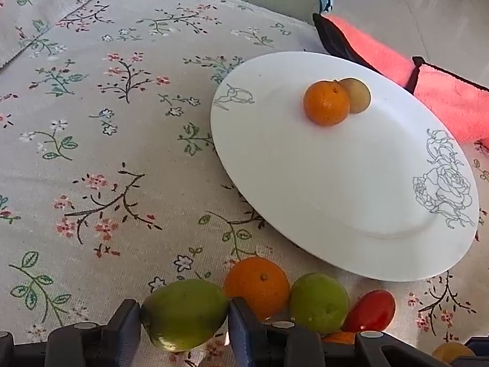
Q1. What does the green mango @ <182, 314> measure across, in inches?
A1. 1.3 in

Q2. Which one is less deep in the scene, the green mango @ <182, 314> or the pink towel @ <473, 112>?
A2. the green mango

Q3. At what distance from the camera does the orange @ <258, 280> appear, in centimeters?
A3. 17.8 cm

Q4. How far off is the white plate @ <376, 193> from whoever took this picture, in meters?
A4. 0.247 m

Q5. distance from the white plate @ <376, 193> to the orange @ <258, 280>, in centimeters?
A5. 12.3 cm

